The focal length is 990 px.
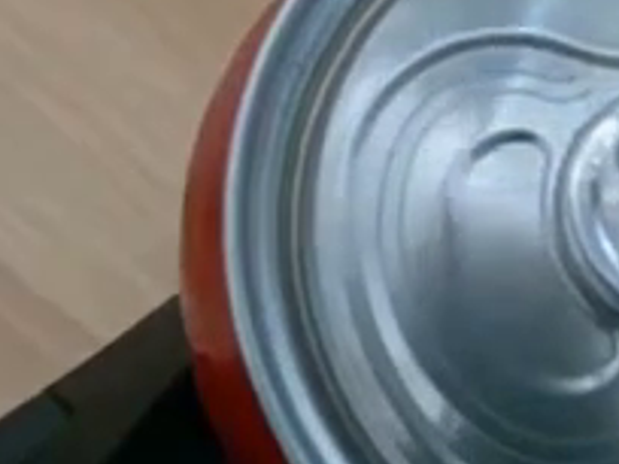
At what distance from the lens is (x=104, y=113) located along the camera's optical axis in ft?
0.689

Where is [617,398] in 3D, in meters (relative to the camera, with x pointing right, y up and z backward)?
(0.018, -0.010, -0.057)

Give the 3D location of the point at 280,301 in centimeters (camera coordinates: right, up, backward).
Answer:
(-0.1, -0.4, -6.2)

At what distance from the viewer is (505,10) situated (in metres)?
0.060

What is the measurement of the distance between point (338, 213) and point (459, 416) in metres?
0.014

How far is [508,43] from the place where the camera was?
0.196ft

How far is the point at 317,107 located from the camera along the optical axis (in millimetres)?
61

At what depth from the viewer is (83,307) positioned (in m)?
0.202

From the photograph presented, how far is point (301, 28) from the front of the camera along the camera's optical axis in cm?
6.2

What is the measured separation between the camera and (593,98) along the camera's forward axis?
0.190 feet

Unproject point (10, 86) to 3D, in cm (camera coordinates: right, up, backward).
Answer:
(-5.9, 3.0, -21.0)

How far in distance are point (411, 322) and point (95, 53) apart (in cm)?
16.6

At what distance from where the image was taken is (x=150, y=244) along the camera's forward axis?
0.206 metres

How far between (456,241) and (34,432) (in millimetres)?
33

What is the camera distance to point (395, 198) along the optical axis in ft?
0.198

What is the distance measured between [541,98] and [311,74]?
0.014m
